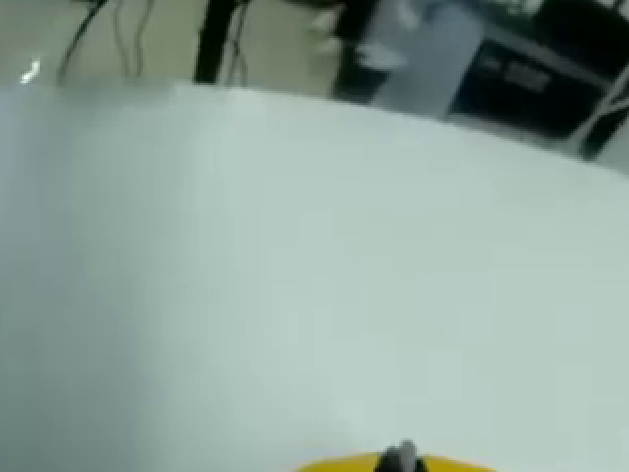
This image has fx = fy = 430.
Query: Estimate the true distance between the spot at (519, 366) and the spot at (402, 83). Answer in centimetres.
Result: That's roughly 207.3 centimetres.
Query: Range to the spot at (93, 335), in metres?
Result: Roughly 0.177 metres from the viewpoint.
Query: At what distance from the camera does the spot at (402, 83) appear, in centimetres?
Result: The camera is 208.5 centimetres from the spot at (402, 83).
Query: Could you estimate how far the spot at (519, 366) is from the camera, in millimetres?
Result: Maybe 231 millimetres.
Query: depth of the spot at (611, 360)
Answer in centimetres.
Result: Estimated at 25.4 centimetres.
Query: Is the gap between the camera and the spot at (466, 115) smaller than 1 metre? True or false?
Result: false
